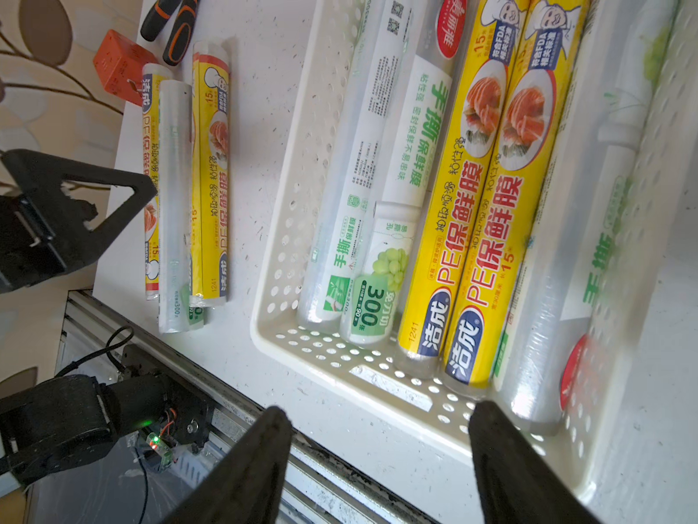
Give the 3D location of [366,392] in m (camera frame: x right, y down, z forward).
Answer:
(0.014, 0.089, 0.216)

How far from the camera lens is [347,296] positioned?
0.272 metres

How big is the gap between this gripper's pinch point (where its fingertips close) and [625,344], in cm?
14.3

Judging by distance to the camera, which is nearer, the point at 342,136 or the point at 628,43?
the point at 628,43

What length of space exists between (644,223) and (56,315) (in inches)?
33.84

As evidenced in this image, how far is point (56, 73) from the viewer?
1.709 ft

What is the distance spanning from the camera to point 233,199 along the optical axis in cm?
38.9

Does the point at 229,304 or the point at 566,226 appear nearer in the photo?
the point at 566,226

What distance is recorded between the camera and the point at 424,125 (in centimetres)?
23.9

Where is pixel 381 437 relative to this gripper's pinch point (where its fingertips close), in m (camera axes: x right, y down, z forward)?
(0.026, 0.114, 0.198)

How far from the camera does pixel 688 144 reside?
0.426ft

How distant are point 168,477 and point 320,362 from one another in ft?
1.229

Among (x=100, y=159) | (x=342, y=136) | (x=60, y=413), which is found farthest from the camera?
(x=100, y=159)

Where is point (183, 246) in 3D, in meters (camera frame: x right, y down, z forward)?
(-0.210, -0.019, 0.391)

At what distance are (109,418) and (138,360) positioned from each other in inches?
4.62

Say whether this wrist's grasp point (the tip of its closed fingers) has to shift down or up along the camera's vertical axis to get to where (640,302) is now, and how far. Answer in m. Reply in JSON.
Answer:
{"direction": "up", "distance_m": 0.030}

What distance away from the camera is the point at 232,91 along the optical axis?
0.393 meters

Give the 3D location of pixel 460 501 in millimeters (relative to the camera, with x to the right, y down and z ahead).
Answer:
(99, 198, 256)

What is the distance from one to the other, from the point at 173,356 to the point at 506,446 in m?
0.490

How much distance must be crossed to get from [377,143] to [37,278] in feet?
0.837

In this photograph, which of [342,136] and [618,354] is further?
[342,136]

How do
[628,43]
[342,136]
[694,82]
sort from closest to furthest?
[694,82] < [628,43] < [342,136]

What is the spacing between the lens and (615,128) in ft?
0.559

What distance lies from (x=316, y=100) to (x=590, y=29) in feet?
0.685

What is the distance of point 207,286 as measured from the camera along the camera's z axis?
369 mm

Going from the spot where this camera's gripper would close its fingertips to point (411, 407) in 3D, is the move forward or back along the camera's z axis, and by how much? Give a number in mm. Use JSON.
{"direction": "forward", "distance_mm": 112}

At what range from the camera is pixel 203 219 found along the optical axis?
1.203 feet
